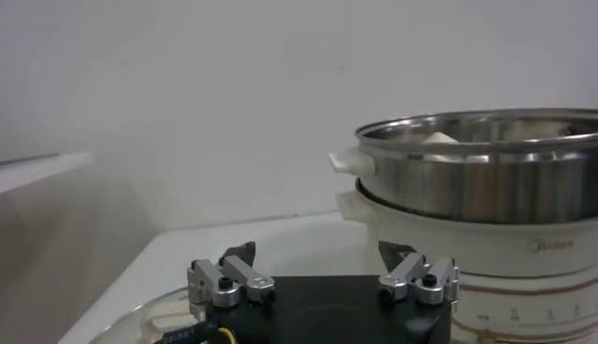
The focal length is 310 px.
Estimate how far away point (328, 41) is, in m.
0.628
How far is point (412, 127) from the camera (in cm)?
48.5
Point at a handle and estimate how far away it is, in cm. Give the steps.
Pixel: (351, 162)
Edge pixels: (331, 162), (374, 162)
Span in pixels = 374 - 331 = 43 px
Physical span ≈ 5.2 cm
Depth = focal length * physical span / span in pixels = 310 * 5.2 / 43 = 37.5 cm
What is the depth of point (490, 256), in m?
0.281
